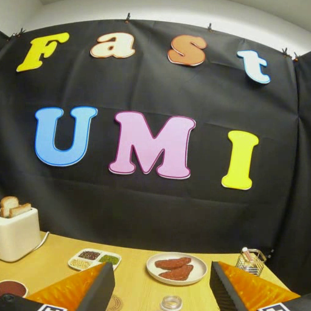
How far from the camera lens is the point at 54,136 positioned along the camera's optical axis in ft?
2.742

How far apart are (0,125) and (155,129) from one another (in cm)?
85.3

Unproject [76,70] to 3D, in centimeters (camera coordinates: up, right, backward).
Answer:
(50.4, -39.5, -87.3)

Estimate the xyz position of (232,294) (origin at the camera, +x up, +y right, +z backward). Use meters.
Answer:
(-0.085, 0.042, -0.077)

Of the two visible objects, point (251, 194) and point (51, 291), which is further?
point (251, 194)

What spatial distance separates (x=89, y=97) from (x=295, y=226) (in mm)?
1218

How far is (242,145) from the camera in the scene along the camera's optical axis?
2.761 ft

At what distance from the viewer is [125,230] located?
793 millimetres

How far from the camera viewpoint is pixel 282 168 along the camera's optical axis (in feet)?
2.736

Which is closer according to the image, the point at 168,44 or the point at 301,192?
the point at 301,192

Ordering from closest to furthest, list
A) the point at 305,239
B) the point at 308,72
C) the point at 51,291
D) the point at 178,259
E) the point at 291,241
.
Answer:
the point at 51,291 → the point at 178,259 → the point at 305,239 → the point at 291,241 → the point at 308,72

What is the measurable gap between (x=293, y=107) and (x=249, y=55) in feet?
1.339

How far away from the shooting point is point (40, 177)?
81.5 centimetres

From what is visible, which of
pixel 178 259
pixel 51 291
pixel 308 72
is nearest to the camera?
pixel 51 291

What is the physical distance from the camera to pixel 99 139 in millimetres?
834

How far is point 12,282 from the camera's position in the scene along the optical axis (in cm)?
22.2

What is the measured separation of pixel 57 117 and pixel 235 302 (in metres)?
0.970

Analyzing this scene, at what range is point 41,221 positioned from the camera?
31.15 inches

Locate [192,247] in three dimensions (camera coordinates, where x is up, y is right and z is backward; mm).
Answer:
(-468, 164, -786)

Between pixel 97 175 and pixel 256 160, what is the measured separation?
2.334 feet

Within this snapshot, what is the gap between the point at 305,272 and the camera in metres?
0.569

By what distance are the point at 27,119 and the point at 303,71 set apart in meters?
1.559
